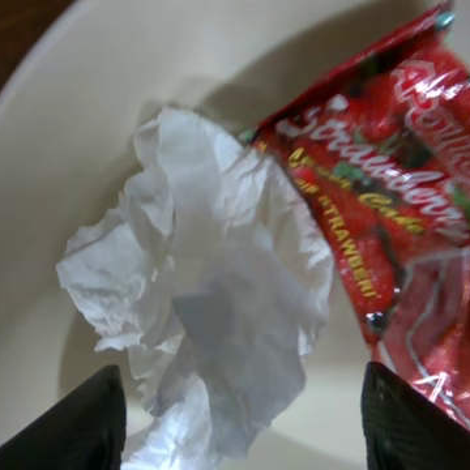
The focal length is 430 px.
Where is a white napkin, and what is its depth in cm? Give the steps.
Pixel: (197, 273)
Opposite edges: (73, 237), (305, 380)
Apparent size = √((305 - 73)² + (380 - 237)²) = 273 px
Real size ≈ 6.8 cm
Distance from the camera = focal length · real size / apparent size = 430 · 6.8 / 273 = 10.7 cm
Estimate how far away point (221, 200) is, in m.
0.104
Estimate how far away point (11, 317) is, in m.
0.105
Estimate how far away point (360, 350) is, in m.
0.138
